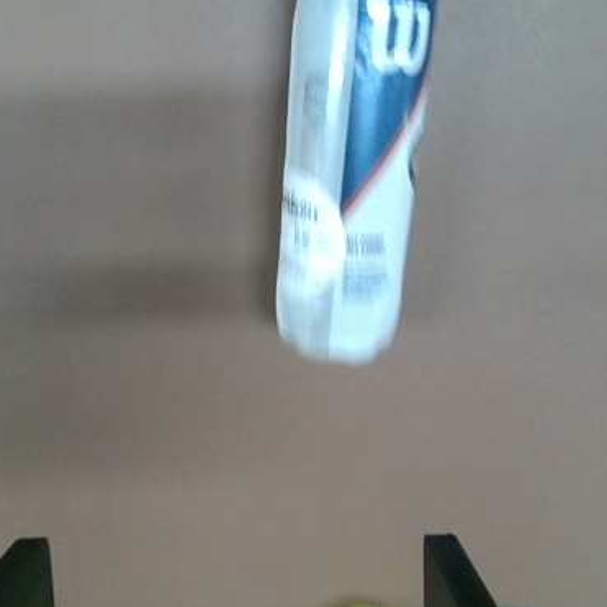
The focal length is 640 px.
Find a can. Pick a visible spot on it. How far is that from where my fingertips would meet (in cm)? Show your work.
Where the fingertips would meet: pixel (238, 545), depth ~ 16.4 cm
Can: pixel (365, 8), depth ~ 29.5 cm
Forward = object depth - fingertip depth = 29.5 - 16.4 = 13.1 cm
Right of the fingertips ~ 5.1 cm
Down from the fingertips ~ -20.3 cm
Straight-line distance = sqrt(forward**2 + right**2 + down**2) = sqrt(13.1**2 + 5.1**2 + (-20.3)**2) = 24.7 cm
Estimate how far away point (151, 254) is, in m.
0.413
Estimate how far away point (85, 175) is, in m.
0.394
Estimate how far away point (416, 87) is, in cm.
31.6
